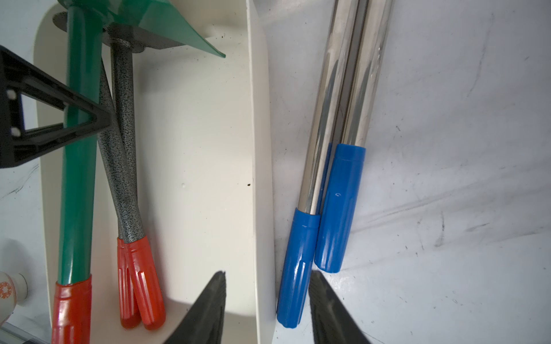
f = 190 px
Along the camera's viewing axis, the surface at (62, 19) is 7.2 in out.
From the lens, the surface at (120, 19) is about 6.9 in away.
The estimated depth of the surface at (435, 152) from the camera is 6.8 in.
